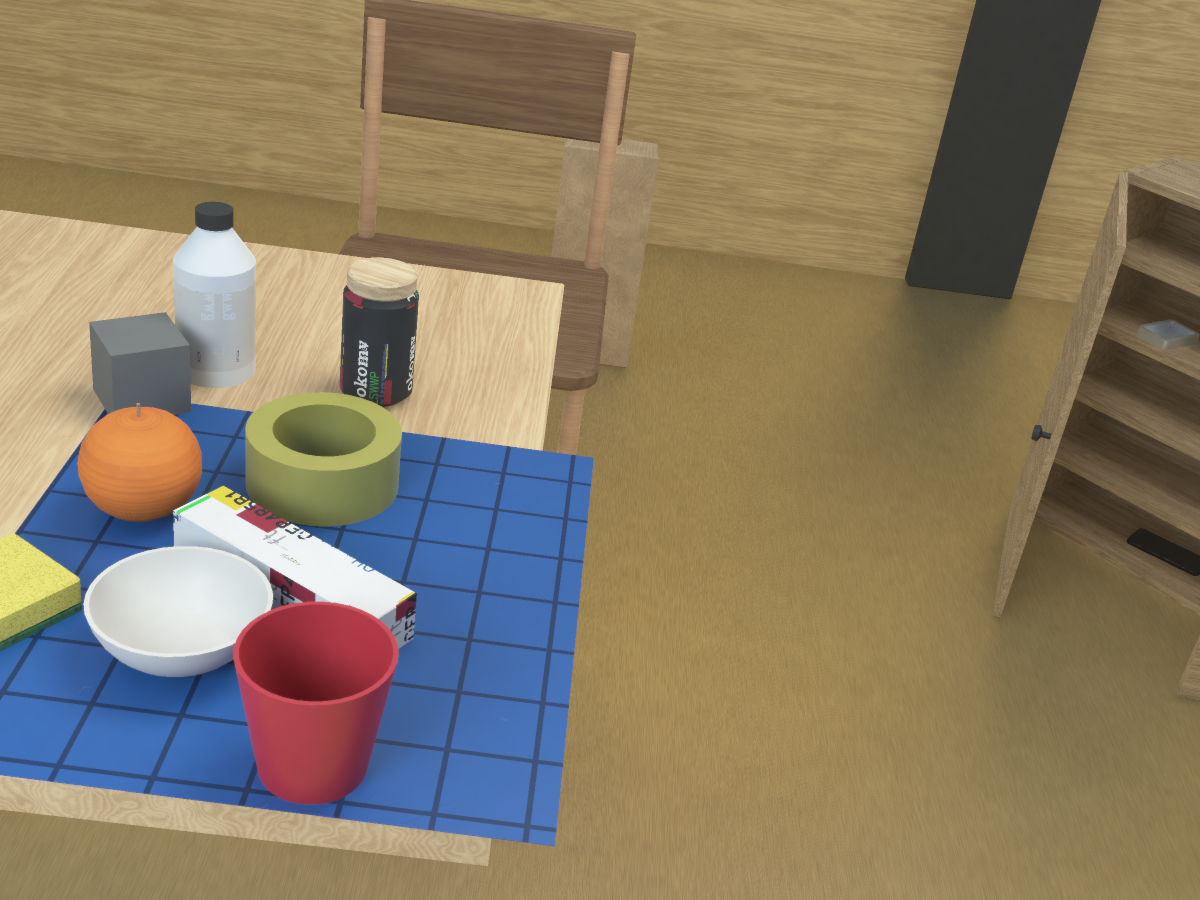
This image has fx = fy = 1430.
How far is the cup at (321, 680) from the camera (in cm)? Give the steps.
True span: about 11.2 cm
Endpoints: (304, 602), (346, 795)
Apparent span = sqrt((346 - 304)^2 + (795 - 602)^2) = 198 px
Distance = focal length * true span / apparent span = 1430 * 11.2 / 198 = 80.9 cm
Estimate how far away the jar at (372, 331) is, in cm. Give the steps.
True span: about 5.9 cm
Endpoints: (342, 330), (415, 333)
Apparent span = sqrt((415 - 342)^2 + (333 - 330)^2) = 73 px
Distance = focal length * true span / apparent span = 1430 * 5.9 / 73 = 115.6 cm
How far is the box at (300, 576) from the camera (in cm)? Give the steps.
True span: about 18.6 cm
Endpoints: (178, 509), (411, 638)
Apparent span = sqrt((411 - 178)^2 + (638 - 509)^2) = 266 px
Distance = focal length * true span / apparent span = 1430 * 18.6 / 266 = 100.0 cm
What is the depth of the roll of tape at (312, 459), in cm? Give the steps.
True span: about 11.1 cm
Endpoints: (245, 459), (399, 459)
Apparent span = 399 - 245 = 154 px
Distance = focal length * true span / apparent span = 1430 * 11.1 / 154 = 103.1 cm
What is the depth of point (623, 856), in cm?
188.9
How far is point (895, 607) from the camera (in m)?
2.458
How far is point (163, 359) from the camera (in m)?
1.116
